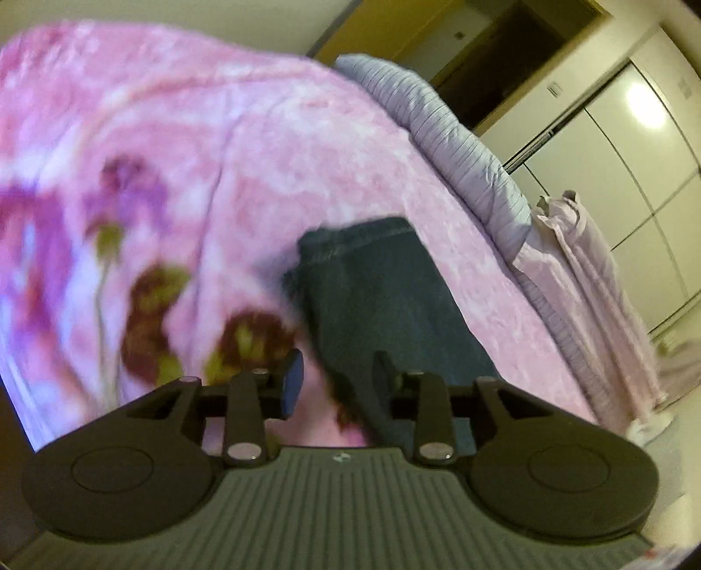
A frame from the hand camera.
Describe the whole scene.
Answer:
The tilted view looks across a bed covered in pink floral fabric, with a dark piece of cloth lying on it. A pale grey quilted roll and some light pink fabric lie along the far side, with white cabinet panels and a wood-framed opening behind. The black gripper fills the bottom of the view.
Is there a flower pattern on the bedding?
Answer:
Yes, it has flowers on it.
How far off is the surface at 75,347 from whoever took this picture?
Answer:
9.9cm.
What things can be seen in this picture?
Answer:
A pink floral bed cover, a dark folded cloth, a rolled pale grey quilted item, some pale pink fabric, white cabinet panels, a wood-framed opening and the black gripper.
Which is the closer of the two, the pink floral blanket at 197,145 or the surface at 482,208?
Answer:
The pink floral blanket at 197,145.
